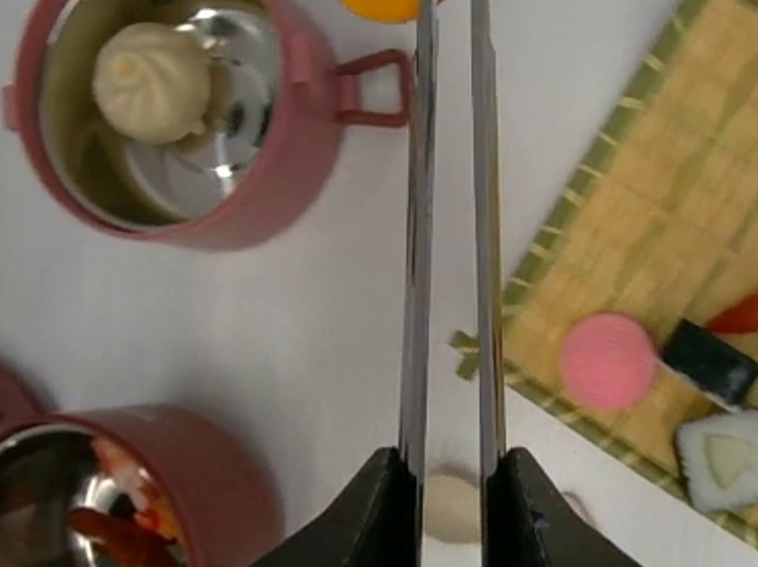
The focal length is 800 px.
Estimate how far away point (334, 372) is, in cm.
41.3
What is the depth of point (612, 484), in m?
0.381
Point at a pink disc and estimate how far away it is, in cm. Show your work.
Position in the image: (608, 352)
Edges: (609, 313), (609, 409)
Apparent size = 409 − 313 = 96 px
Real size ≈ 4.4 cm
Distance = focal length × real size / apparent size = 800 × 4.4 / 96 = 36.7 cm
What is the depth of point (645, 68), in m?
0.359
